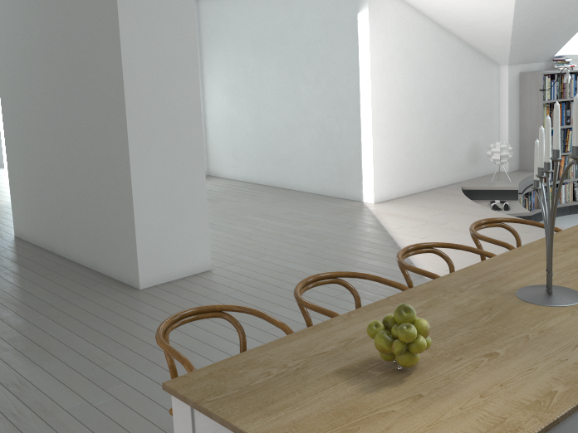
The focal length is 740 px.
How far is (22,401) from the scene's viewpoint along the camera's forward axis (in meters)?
4.14

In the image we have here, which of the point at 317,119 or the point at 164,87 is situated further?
the point at 317,119

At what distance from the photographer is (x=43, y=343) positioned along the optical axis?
4936 mm

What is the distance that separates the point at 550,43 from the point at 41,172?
22.1 ft

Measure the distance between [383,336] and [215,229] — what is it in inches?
216

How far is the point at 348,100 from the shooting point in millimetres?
8661

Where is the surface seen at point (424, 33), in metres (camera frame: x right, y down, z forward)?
(1.66, -2.23, 8.86)

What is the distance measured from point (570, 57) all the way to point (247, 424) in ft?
31.6

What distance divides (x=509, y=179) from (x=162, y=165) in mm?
5303

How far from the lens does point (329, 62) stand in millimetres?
8776

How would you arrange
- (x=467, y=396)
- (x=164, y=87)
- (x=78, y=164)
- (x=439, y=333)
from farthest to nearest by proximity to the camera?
(x=78, y=164)
(x=164, y=87)
(x=439, y=333)
(x=467, y=396)

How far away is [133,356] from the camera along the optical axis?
468cm

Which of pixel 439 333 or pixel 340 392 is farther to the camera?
pixel 439 333

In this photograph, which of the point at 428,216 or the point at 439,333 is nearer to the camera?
the point at 439,333

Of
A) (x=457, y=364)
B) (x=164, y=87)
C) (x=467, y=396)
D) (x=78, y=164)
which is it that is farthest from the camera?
(x=78, y=164)

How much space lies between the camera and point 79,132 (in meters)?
6.30

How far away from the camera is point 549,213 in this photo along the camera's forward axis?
3036mm

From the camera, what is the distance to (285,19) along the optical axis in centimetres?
922

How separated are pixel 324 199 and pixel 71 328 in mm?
4426

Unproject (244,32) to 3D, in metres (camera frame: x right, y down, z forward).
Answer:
(-0.61, -2.51, 9.87)

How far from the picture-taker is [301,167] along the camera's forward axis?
9.51 m

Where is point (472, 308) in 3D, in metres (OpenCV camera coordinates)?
(0.73, 0.37, 2.99)

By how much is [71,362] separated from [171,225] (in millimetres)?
1705
